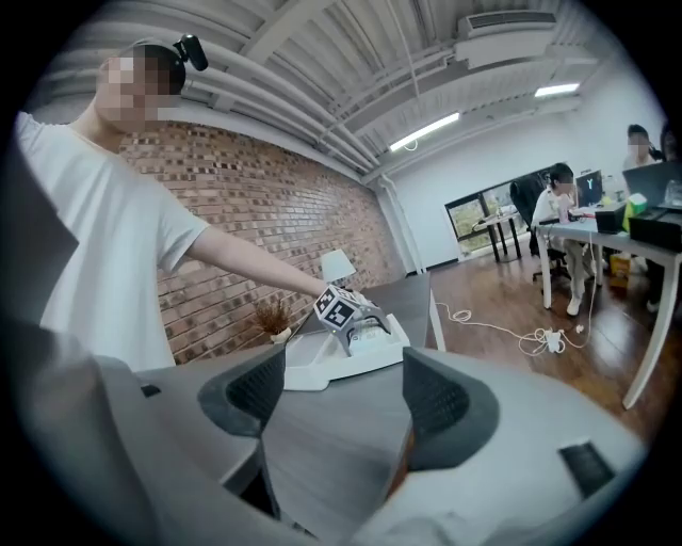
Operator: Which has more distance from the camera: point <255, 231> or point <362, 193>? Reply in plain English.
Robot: It's point <362, 193>.
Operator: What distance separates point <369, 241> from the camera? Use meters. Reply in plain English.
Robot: Roughly 2.43 m.
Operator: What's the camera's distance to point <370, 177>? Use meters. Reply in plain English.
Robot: That's 3.04 m.
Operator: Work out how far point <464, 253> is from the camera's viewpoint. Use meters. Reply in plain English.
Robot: I'd say 3.07 m.
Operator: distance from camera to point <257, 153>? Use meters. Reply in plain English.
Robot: Maybe 1.10 m.
